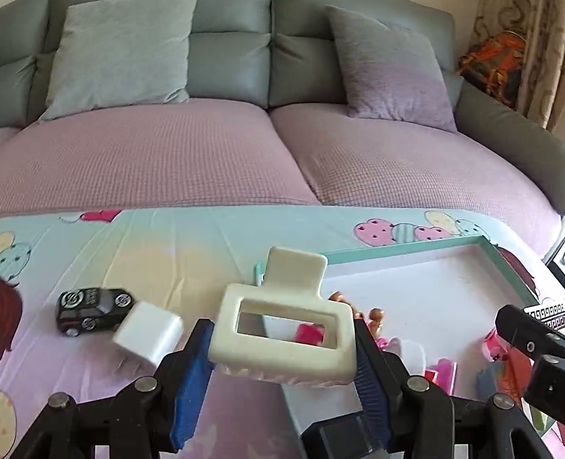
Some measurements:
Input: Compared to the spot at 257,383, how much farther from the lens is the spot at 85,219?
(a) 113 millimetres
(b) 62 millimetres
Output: (a) 113 millimetres
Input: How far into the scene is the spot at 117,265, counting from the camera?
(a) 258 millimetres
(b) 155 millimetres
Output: (a) 258 millimetres
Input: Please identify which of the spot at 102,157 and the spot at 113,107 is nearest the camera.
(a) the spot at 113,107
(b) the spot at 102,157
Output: (b) the spot at 102,157
